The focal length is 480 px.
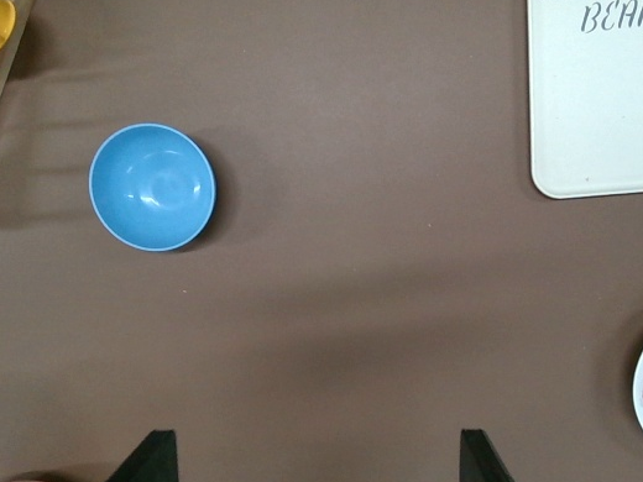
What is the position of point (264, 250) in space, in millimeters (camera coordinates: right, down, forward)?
(-67, 11, 572)

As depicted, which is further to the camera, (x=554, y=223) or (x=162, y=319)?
(x=162, y=319)

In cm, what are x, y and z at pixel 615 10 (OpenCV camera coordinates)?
(32.1, -25.2, 50.9)

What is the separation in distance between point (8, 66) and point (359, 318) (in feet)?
1.601

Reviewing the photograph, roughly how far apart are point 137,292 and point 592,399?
1.883 feet

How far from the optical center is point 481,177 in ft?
1.780

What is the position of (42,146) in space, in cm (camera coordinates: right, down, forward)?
(-32.4, -11.0, 57.8)

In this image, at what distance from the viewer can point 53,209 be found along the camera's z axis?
23.10 inches

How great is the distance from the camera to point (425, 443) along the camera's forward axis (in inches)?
23.03

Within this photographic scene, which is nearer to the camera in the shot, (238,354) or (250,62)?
(250,62)

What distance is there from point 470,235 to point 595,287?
0.163m

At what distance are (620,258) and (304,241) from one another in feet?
1.221

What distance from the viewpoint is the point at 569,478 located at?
0.576m

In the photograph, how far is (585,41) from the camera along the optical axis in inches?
20.31

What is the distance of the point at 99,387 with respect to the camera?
0.610m

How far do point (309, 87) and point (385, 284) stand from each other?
243mm

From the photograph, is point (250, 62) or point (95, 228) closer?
point (250, 62)

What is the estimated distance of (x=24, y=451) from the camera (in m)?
0.630

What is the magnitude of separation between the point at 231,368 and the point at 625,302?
1.585 feet

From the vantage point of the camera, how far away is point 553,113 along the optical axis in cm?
52.7

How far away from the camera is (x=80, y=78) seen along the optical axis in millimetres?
565
